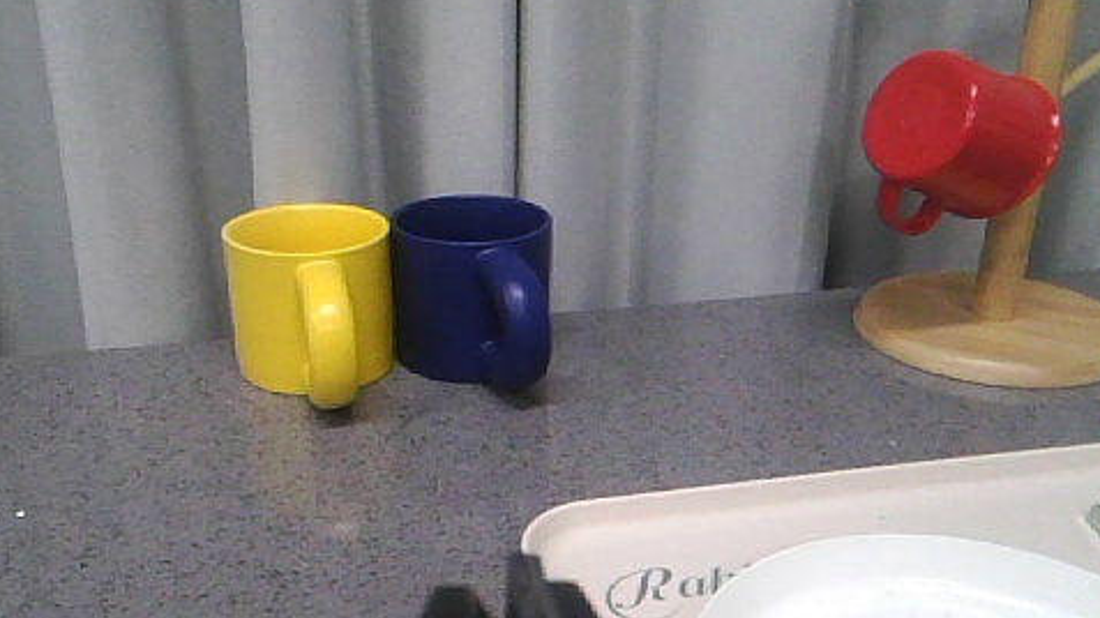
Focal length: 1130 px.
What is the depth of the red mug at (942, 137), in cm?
53.3
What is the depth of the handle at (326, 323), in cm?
55.7
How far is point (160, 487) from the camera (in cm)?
52.0
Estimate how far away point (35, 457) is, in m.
0.548
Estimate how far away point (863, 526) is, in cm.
48.1
